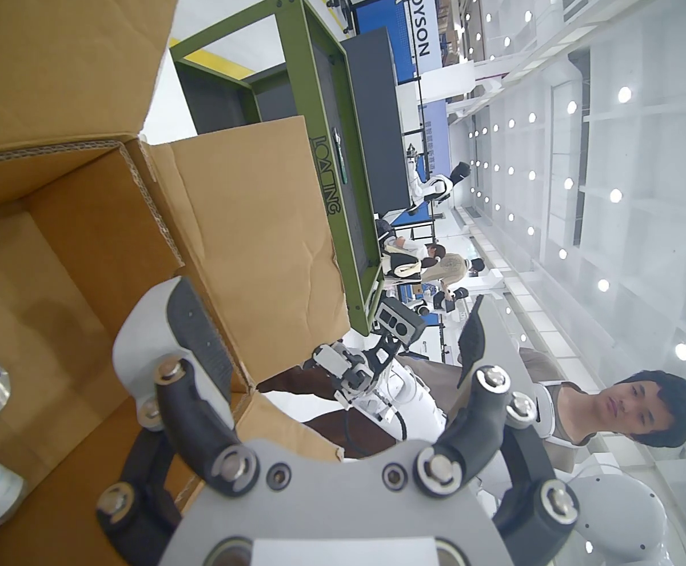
As for the surface at <529, 89> and the surface at <619, 260>, the farther away is the surface at <529, 89>.
As for the surface at <530, 34> and the surface at <462, 236>, the farther away is the surface at <462, 236>.
As for the surface at <625, 446> and the surface at <572, 136>, the farther away is the surface at <572, 136>.
The camera is separated from the surface at <624, 390> by 0.76 m.
Straight-line distance, the surface at <624, 390> to the surface at <530, 34>: 6.41 m.
As the crow flies, the surface at <619, 260> to the surface at <529, 89> is 3.93 m.
